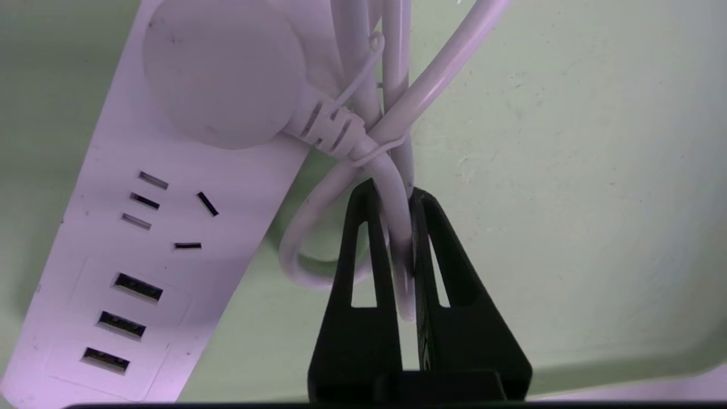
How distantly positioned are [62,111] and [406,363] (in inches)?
6.72

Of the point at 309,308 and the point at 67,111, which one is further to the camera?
the point at 309,308

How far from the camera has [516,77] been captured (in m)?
0.136

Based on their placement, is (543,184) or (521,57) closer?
(521,57)

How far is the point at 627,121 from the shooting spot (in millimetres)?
152

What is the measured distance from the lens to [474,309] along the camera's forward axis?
9.9cm

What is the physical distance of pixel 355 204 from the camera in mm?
142

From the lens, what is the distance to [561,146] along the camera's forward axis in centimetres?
15.0

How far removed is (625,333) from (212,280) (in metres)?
0.216

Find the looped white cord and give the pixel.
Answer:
(397,216)

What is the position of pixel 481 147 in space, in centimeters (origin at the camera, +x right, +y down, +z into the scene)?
(4.6, -2.3, 14.3)

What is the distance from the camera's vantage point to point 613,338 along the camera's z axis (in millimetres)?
200

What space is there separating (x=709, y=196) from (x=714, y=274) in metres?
0.052

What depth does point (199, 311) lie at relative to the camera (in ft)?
0.406

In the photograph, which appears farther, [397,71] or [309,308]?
[309,308]

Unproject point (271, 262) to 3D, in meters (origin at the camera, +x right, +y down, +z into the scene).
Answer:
(-0.036, 0.022, 0.143)

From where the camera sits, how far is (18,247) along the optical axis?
0.404ft
